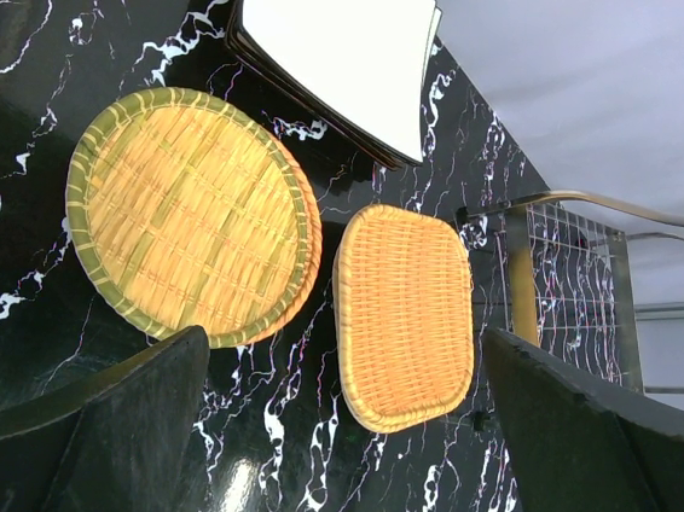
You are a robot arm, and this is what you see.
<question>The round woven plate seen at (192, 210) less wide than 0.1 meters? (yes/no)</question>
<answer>no</answer>
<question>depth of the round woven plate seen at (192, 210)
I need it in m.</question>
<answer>0.329</answer>
